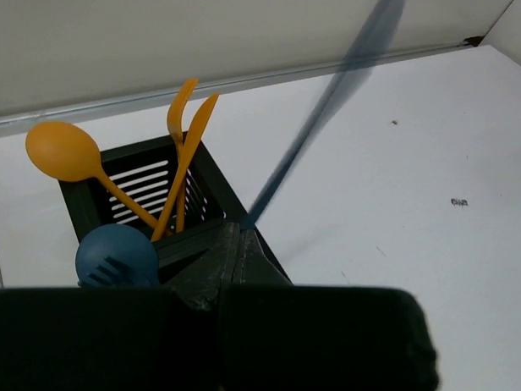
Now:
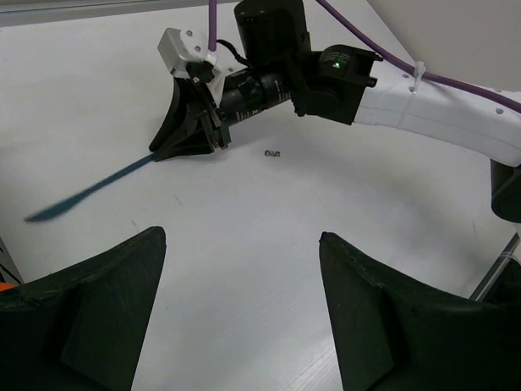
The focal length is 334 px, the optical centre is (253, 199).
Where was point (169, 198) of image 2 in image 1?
[371, 248]
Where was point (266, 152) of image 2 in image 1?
[453, 201]
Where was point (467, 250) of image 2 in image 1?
out of view
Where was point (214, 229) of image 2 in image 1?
[425, 283]
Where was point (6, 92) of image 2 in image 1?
[213, 150]
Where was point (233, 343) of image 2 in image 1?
out of view
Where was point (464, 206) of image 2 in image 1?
out of view
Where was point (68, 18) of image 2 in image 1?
[250, 88]
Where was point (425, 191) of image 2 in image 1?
out of view
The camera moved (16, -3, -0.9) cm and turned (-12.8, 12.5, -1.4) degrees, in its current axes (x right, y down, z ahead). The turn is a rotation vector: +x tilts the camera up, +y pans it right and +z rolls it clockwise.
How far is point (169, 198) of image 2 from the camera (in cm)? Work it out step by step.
Same point in image 1: (371, 248)
Lens distortion: small
Without the rotation = (371, 248) rotated by (12.8, -12.5, 1.4) degrees = (293, 174)
Parallax in x = 293 - 169 = 124 px
Pixels from centre = 293 - 253 = 40 px
Depth = (focal length × move right - pixels from centre × move ahead) / parallax = (334 × 16 - 40 × (-0.9)) / 124 = (5344 - (-36)) / 124 = 5380 / 124 = 43.4 cm
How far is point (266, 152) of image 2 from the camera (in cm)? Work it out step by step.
Same point in image 1: (453, 201)
Lens distortion: small
Without the rotation = (453, 201) rotated by (12.8, -12.5, 1.4) degrees = (368, 132)
Parallax in x = 368 - 266 = 102 px
Pixels from centre = 368 - 253 = 115 px
Depth = (focal length × move right - pixels from centre × move ahead) / parallax = (334 × 16 - 115 × (-0.9)) / 102 = (5344 - (-103.5)) / 102 = 5447.5 / 102 = 53.4 cm
